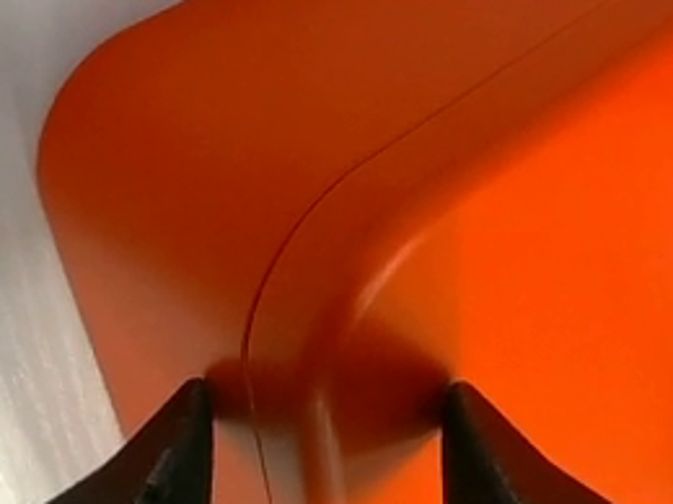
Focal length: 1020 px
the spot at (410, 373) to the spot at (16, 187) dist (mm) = 68
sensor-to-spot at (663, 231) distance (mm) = 176
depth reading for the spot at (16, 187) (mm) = 157
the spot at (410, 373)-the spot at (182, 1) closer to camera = spot at (410, 373)
